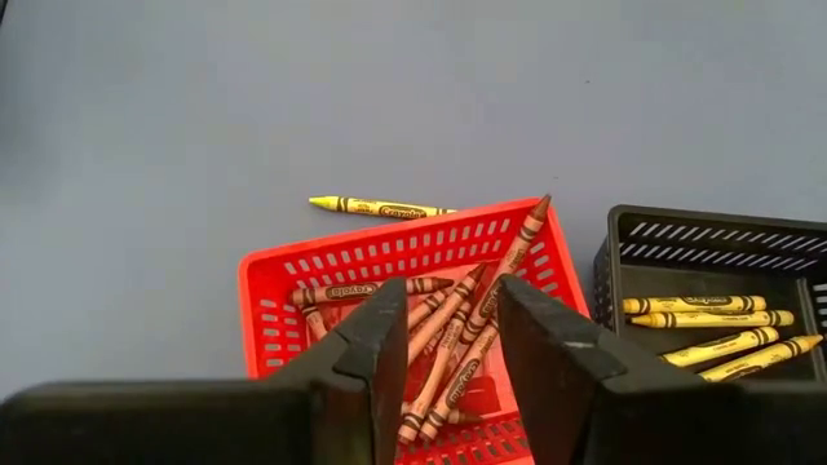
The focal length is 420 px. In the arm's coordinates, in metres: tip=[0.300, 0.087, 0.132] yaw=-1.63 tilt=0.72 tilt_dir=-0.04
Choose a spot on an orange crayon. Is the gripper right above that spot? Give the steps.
Orange crayon: at (535, 220)
Going straight down, the gripper lands at: (434, 349)
Offset right in the picture ≈ 0.048 m
Offset up in the picture ≈ 0.056 m
Picture right, in the arm's axes = (cos(yaw), sin(yaw)) = (cos(-1.63), sin(-1.63)) = (-0.059, -0.998)
Picture up, in the arm's axes = (-sin(yaw), cos(yaw)) = (0.998, -0.059)
Move = offset right · picture right + offset up · picture up = 0.048 · (-0.059, -0.998) + 0.056 · (0.998, -0.059) = (0.053, -0.051) m
New position = tip + move = (0.300, 0.087) + (0.053, -0.051) = (0.353, 0.036) m
Length of the move = √(0.053² + (-0.051)²) = 0.074 m
Lined up (within 0.02 m)? 0.074 ≥ 0.02, so no
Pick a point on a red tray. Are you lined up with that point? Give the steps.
Red tray: at (434, 246)
Going straight down, the gripper lands at: (434, 349)
Offset right in the picture ≈ 0.001 m
Offset up in the picture ≈ 0.050 m
Picture right, in the arm's axes = (cos(yaw), sin(yaw)) = (cos(-1.63), sin(-1.63)) = (-0.059, -0.998)
Picture up, in the arm's axes = (-sin(yaw), cos(yaw)) = (0.998, -0.059)
Move = offset right · picture right + offset up · picture up = 0.001 · (-0.059, -0.998) + 0.050 · (0.998, -0.059) = (0.050, -0.004) m
New position = tip + move = (0.300, 0.087) + (0.050, -0.004) = (0.350, 0.083) m
Length of the move = √(0.050² + (-0.004)²) = 0.050 m
Lined up (within 0.02 m)? 0.050 ≥ 0.02, so no
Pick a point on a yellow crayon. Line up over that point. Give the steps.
Yellow crayon: at (788, 349)
Going straight down, the gripper lands at: (434, 349)
Offset right in the picture ≈ 0.197 m
Offset up in the picture ≈ 0.001 m
Picture right, in the arm's axes = (cos(yaw), sin(yaw)) = (cos(-1.63), sin(-1.63)) = (-0.059, -0.998)
Picture up, in the arm's axes = (-sin(yaw), cos(yaw)) = (0.998, -0.059)
Move = offset right · picture right + offset up · picture up = 0.197 · (-0.059, -0.998) + 0.001 · (0.998, -0.059) = (-0.011, -0.197) m
New position = tip + move = (0.300, 0.087) + (-0.011, -0.197) = (0.289, -0.110) m
Length of the move = √((-0.011)² + (-0.197)²) = 0.197 m
Lined up already (within 0.02 m)? 0.197 ≥ 0.02, so no
